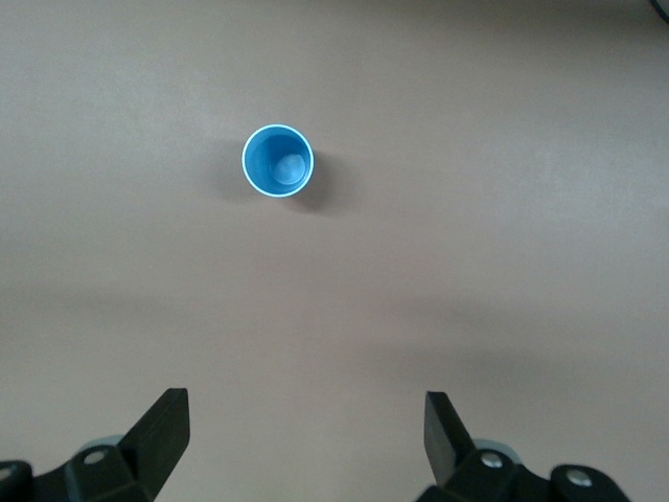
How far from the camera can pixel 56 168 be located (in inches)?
21.26

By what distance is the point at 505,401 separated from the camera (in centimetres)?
59.7

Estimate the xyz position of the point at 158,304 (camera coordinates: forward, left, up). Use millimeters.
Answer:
(568, 252, -74)

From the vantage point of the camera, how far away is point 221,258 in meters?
0.561

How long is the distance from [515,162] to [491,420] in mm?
378

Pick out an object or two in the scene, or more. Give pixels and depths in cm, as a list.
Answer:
- cup (278, 161): 54.7 cm

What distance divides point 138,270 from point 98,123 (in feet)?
0.662

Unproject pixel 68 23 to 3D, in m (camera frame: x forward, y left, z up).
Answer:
(0.516, 0.346, 0.295)

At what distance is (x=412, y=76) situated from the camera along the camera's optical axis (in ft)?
1.751

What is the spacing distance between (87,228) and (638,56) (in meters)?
0.779

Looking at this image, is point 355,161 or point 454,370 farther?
point 454,370

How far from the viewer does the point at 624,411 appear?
1.977 ft

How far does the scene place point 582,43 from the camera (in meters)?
0.532

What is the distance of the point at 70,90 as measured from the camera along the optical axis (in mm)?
527

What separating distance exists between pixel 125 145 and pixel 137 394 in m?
0.353

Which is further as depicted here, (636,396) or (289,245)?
(636,396)

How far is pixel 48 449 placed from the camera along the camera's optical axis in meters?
0.594
